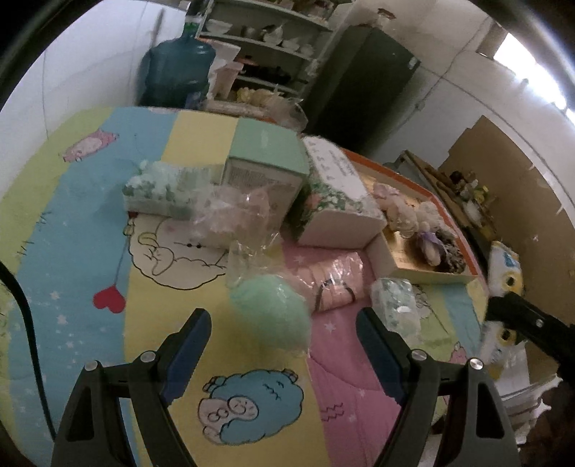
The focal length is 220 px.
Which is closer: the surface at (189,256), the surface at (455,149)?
surface at (189,256)

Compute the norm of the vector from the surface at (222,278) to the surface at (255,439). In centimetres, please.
12.2

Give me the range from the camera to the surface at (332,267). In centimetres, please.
19.0

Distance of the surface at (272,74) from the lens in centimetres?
141.0

